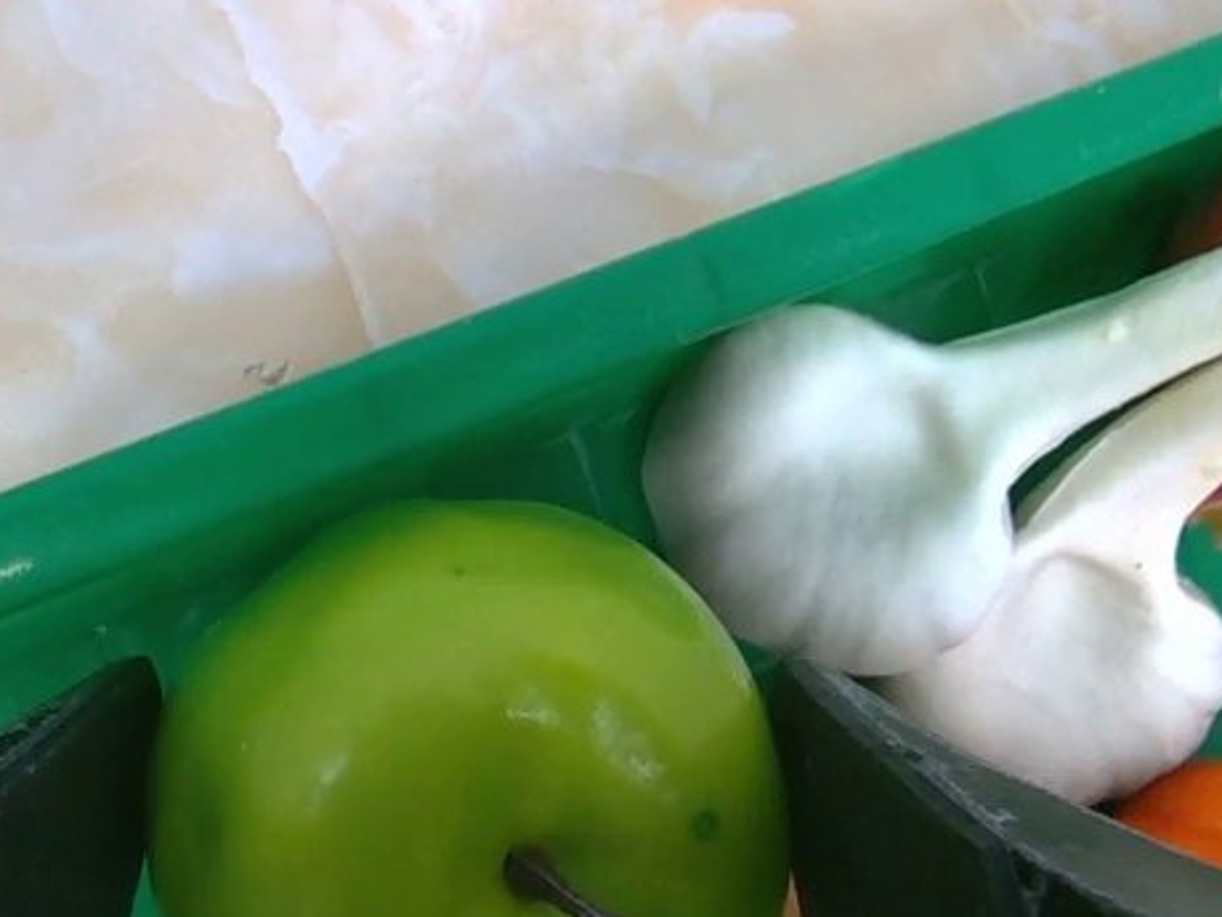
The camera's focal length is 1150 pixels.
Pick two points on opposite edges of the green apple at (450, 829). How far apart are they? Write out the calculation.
Real size ≈ 6.7 cm
Edges: (155, 829), (785, 829)
Size in pixels = 785 - 155 = 630 px
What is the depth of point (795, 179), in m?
0.204
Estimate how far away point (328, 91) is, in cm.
18.2
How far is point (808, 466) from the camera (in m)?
0.180
